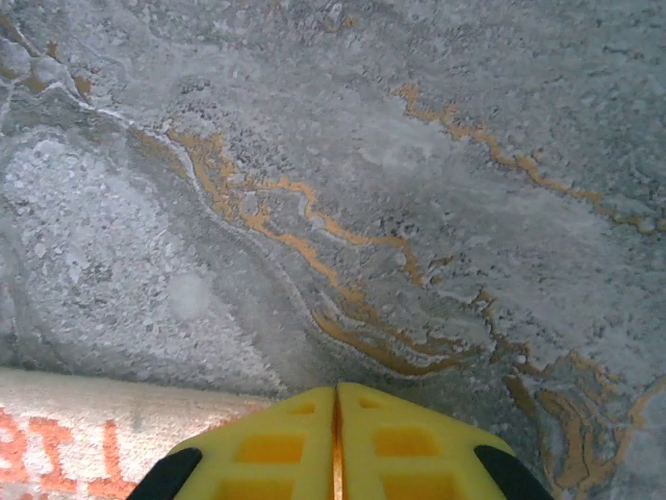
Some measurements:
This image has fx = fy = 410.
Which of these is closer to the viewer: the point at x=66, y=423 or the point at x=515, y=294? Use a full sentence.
Looking at the point at x=66, y=423 and the point at x=515, y=294, what sits nearer the lens is the point at x=515, y=294.

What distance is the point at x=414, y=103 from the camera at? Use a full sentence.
Looking through the camera, the point at x=414, y=103 is about 85 mm away.

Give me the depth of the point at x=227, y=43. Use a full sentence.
From the viewpoint of this photo, the point at x=227, y=43 is 94 mm away.

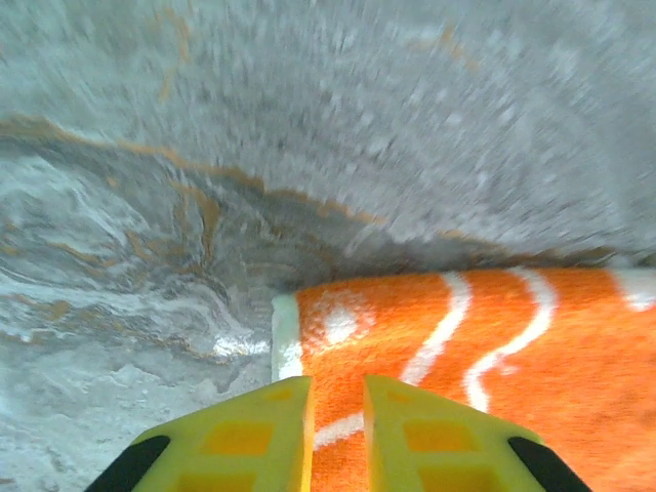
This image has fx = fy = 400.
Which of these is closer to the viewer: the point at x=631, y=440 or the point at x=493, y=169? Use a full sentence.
Looking at the point at x=631, y=440 and the point at x=493, y=169, what sits nearer the lens is the point at x=493, y=169.

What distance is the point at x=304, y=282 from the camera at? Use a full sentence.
Looking through the camera, the point at x=304, y=282 is about 118 mm away.

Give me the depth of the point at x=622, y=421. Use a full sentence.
From the viewpoint of this photo, the point at x=622, y=421 is 144 mm away.

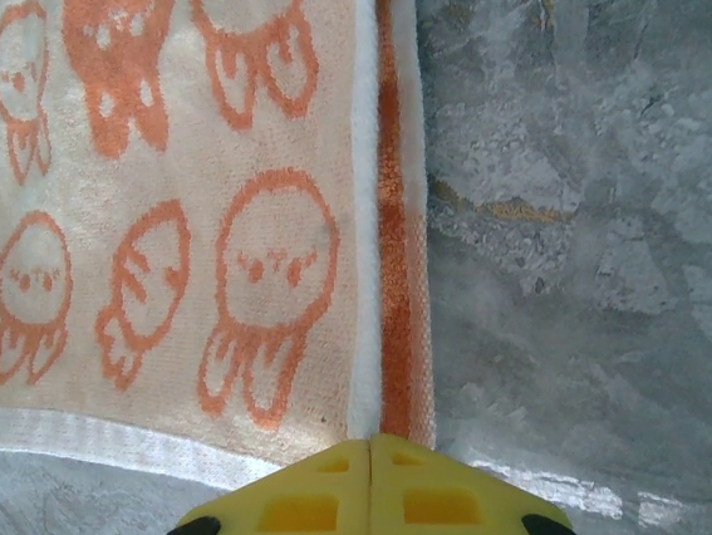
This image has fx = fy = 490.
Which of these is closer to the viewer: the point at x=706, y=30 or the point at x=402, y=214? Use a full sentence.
Looking at the point at x=706, y=30 and the point at x=402, y=214, what sits nearer the lens is the point at x=706, y=30.

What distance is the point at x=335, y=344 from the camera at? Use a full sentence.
Looking through the camera, the point at x=335, y=344 is about 123 mm away.

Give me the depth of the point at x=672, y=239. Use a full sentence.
From the viewpoint of this photo, the point at x=672, y=239 is 95 mm away.

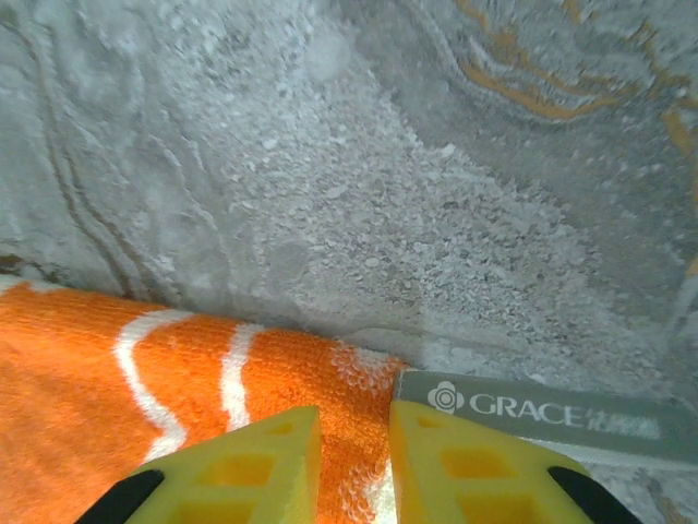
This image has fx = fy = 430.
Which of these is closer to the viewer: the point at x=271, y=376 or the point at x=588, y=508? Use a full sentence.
Looking at the point at x=271, y=376 and the point at x=588, y=508, what sits nearer the lens is the point at x=588, y=508.

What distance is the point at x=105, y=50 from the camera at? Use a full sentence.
Looking through the camera, the point at x=105, y=50 is about 128 mm away.

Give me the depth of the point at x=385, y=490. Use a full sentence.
From the viewpoint of this photo, the point at x=385, y=490 is 105 mm away.

